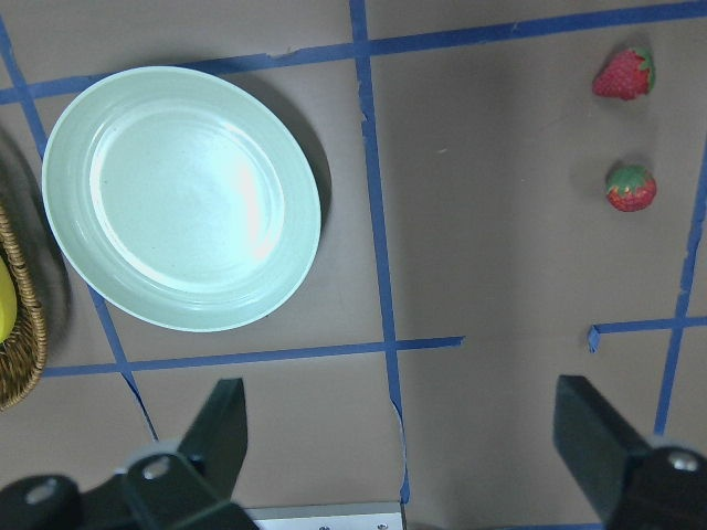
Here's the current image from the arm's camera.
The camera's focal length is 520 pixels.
measured distance the point at (497, 296) to the plate at (182, 199):
0.254m
estimated depth of the point at (481, 395):
0.459m
the plate at (182, 199) camera distance:
0.380m
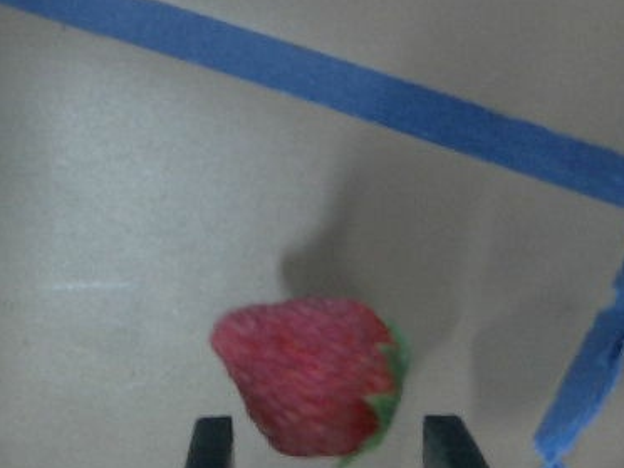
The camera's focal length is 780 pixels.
measured distance the strawberry at (311, 376) to the point at (312, 171):
0.040m
estimated depth of the strawberry at (311, 376):
0.146m
the point at (101, 182) camera distance:
0.163m
